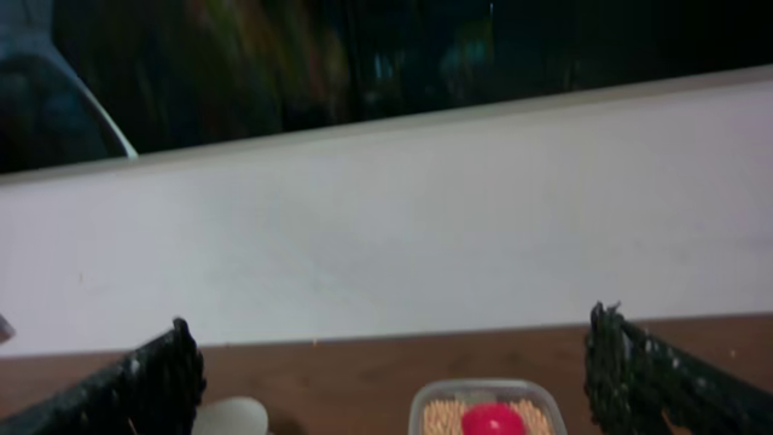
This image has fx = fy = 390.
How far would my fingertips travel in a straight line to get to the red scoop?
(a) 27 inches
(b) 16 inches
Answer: (b)
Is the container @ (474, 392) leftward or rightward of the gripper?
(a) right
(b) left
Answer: (a)
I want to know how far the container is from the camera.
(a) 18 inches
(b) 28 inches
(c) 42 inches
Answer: (a)
